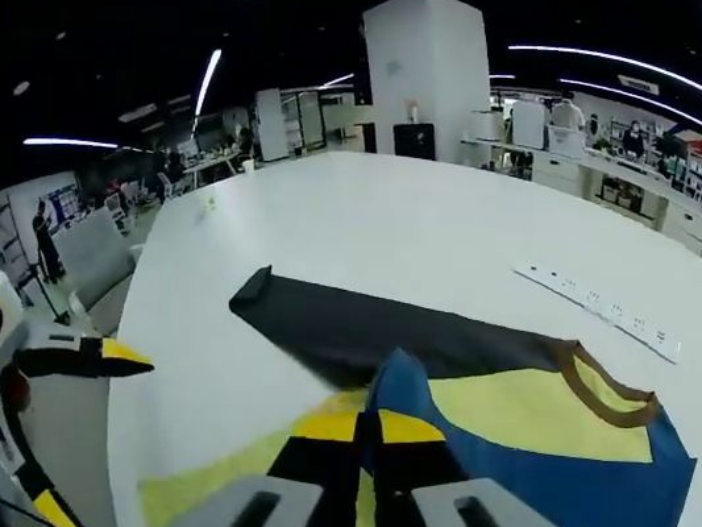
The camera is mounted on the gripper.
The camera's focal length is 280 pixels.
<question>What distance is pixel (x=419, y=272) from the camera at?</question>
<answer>approximately 38.1 centimeters</answer>
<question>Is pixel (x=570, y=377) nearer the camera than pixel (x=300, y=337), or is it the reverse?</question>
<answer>pixel (x=570, y=377)</answer>
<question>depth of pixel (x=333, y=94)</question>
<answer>approximately 561.3 centimeters</answer>
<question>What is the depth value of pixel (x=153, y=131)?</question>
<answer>approximately 461.9 centimeters</answer>
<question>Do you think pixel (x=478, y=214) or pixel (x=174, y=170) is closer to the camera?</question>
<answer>pixel (x=478, y=214)</answer>
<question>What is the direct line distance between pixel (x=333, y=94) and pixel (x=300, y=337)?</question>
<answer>approximately 668.6 centimeters</answer>
